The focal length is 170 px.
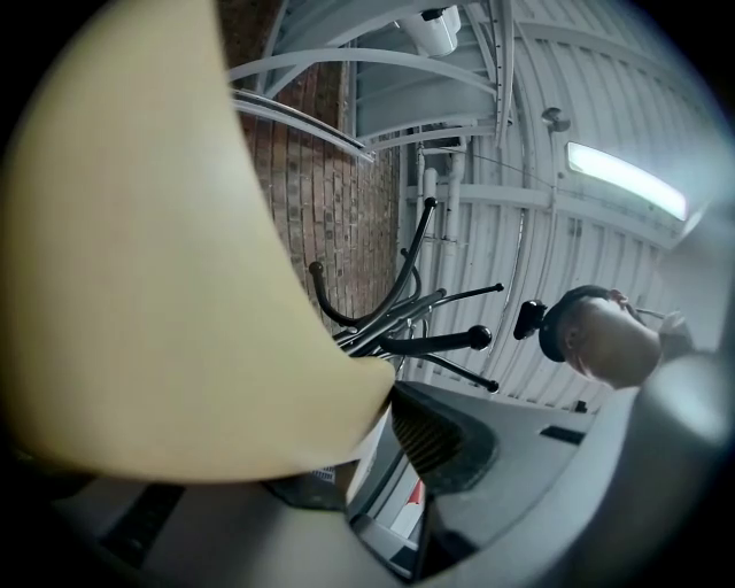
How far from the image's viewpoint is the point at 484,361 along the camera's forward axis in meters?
1.52

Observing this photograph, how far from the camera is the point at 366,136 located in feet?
1.91

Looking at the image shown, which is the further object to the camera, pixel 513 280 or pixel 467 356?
pixel 467 356

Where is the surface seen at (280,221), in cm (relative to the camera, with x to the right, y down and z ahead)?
(-31.1, -26.7, 54.8)

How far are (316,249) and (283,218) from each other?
0.20 m

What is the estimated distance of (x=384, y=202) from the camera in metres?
1.07

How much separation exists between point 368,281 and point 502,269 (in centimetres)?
115.1

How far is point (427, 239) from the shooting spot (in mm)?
1164

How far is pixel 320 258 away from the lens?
0.74 m

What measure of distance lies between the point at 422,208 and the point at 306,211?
33.01 inches

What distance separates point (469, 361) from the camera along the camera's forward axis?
5.259 ft

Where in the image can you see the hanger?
(479,338)

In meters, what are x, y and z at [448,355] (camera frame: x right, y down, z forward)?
(0.853, 0.637, 1.709)

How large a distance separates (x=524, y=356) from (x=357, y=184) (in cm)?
196.8

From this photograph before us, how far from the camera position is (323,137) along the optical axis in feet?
1.66

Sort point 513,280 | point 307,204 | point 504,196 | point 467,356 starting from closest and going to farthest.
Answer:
point 307,204
point 504,196
point 513,280
point 467,356

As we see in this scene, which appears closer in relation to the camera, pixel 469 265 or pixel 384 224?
pixel 384 224

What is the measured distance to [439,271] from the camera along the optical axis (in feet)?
4.14
